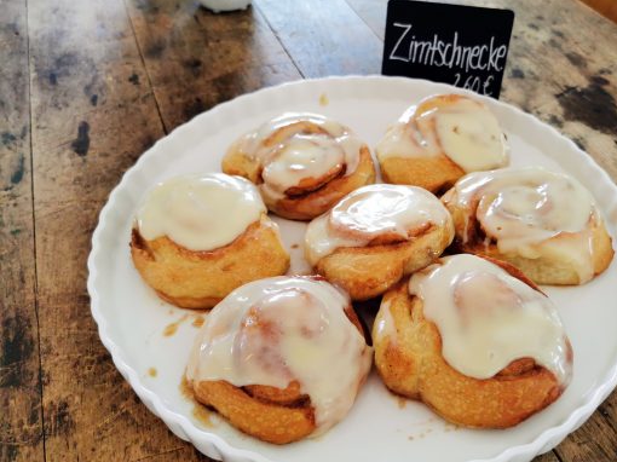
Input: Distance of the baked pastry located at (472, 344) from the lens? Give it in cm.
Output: around 46.1 cm
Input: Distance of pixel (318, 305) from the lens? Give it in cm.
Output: around 47.2 cm
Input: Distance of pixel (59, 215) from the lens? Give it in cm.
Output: around 60.6 cm
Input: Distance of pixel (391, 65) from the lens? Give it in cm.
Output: around 68.0 cm
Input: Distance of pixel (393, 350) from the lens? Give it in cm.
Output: around 47.4 cm
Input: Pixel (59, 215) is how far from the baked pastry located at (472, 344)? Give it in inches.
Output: around 11.6 in
